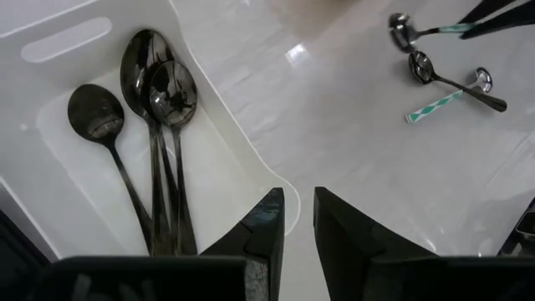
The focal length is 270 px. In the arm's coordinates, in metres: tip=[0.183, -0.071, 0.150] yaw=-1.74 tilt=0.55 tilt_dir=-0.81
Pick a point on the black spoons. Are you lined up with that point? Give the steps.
Black spoons: pixel (160, 93)
Where the gripper would land: (223, 187)
Gap right in the picture ≈ -0.058 m
Gap up in the picture ≈ 0.076 m
Picture right, in the arm's axes = (cos(yaw), sin(yaw)) = (cos(-1.74), sin(-1.74)) = (-0.168, -0.986)
Picture up, in the arm's axes = (-sin(yaw), cos(yaw)) = (0.986, -0.168)
Move = gap right × picture right + gap up × picture up = -0.058 × (-0.168, -0.986) + 0.076 × (0.986, -0.168) = (0.085, 0.044) m
Target = tip + move = (0.183, -0.071) + (0.085, 0.044) = (0.268, -0.027) m
Distance to move = √(0.085² + 0.044²) = 0.096 m
Lined up (within 0.02 m)? 0.096 ≥ 0.02, so no
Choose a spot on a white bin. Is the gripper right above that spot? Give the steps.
White bin: pixel (76, 42)
Where the gripper would land: (223, 187)
Gap right in the picture ≈ -0.115 m
Gap up in the picture ≈ 0.106 m
Picture right, in the arm's axes = (cos(yaw), sin(yaw)) = (cos(-1.74), sin(-1.74)) = (-0.168, -0.986)
Picture up, in the arm's axes = (-sin(yaw), cos(yaw)) = (0.986, -0.168)
Move = gap right × picture right + gap up × picture up = -0.115 × (-0.168, -0.986) + 0.106 × (0.986, -0.168) = (0.124, 0.096) m
Target = tip + move = (0.183, -0.071) + (0.124, 0.096) = (0.307, 0.025) m
Distance to move = √(0.124² + 0.096²) = 0.157 m
Lined up (within 0.02 m)? 0.157 ≥ 0.02, so no
